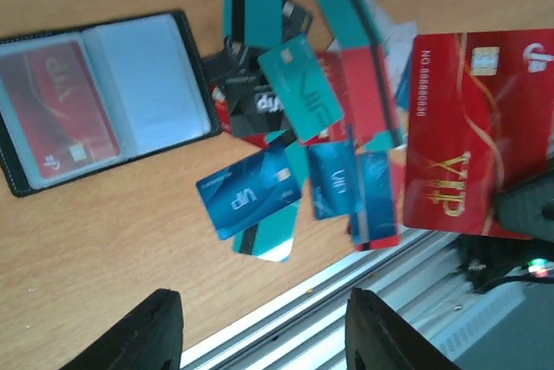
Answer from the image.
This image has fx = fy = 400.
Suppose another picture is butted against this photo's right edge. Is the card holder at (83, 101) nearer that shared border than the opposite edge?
no
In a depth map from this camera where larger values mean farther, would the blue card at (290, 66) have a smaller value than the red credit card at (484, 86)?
no
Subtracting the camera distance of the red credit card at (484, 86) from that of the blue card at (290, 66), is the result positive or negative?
positive
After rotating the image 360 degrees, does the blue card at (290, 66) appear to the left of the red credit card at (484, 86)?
yes
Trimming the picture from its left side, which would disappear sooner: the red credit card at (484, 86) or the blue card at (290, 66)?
the blue card
